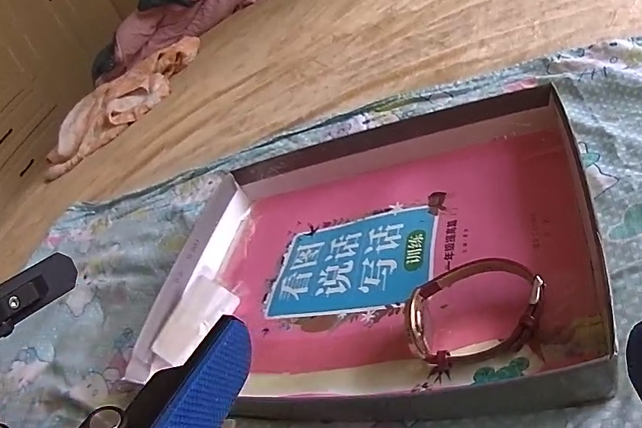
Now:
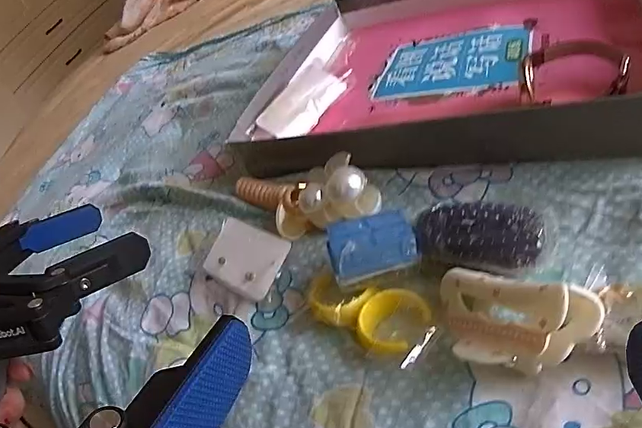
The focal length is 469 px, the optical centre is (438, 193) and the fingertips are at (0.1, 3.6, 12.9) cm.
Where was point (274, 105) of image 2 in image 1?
[169, 326]
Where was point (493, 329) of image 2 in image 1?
out of view
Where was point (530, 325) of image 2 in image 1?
out of view
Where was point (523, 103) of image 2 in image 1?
[414, 357]
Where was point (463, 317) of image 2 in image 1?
out of view
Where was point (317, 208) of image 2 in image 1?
out of view
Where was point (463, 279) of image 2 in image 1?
out of view
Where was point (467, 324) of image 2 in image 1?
out of view
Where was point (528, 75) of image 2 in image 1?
[416, 319]
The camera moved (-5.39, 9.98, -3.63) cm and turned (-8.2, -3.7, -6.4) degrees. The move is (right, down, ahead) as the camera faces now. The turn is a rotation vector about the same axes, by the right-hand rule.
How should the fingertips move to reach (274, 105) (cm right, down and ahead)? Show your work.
In image 1: (169, 326)
Lens distortion: too large to triangulate
Estimated depth ~ 33.8 cm
Right of the camera ~ -12.5 cm
Down from the camera ~ -6.7 cm
Offset = (right, down, depth) - fingertips = (-12.5, -6.7, 33.8) - (0.1, 3.6, 12.9) = (-12.6, -10.3, 20.9) cm
Between the fingers? no
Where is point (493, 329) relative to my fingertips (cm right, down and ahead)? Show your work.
In image 1: out of view, so can't triangulate
Estimated depth ~ 18.2 cm
Right of the camera ~ 2.2 cm
Down from the camera ~ 5.5 cm
Offset = (right, down, depth) - fingertips = (2.2, 5.5, 18.2) - (0.1, 3.6, 12.9) = (2.1, 1.9, 5.3) cm
Between the fingers? no
